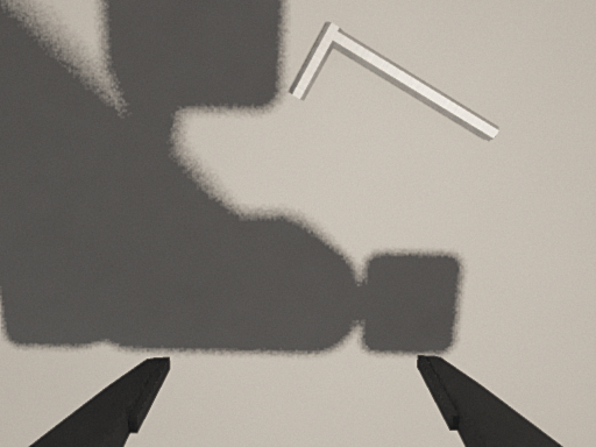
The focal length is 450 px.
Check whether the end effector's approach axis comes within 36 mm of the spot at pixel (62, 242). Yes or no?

No.

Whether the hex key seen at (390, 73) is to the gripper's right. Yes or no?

Yes.

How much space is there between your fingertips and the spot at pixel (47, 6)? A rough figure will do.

13 cm.

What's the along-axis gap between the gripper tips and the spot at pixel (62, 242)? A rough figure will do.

1 cm.

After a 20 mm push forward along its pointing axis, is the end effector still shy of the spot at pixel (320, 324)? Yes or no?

No.

